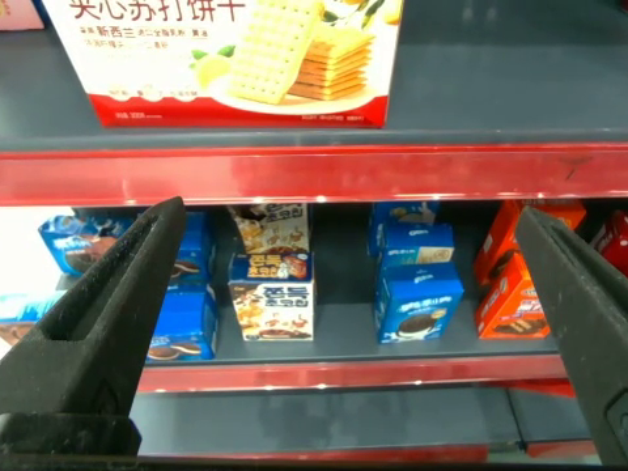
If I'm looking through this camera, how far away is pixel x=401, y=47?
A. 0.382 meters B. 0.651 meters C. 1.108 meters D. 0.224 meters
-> A
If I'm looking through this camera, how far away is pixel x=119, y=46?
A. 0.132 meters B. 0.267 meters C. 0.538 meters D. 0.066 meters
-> B
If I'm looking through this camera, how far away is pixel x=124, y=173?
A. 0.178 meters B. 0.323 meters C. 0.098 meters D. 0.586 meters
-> B
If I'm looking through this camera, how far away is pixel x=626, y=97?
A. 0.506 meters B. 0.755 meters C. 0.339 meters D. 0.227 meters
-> C
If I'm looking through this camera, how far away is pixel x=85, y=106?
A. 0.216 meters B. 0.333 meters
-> B
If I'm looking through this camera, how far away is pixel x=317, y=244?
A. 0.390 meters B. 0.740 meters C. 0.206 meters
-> B
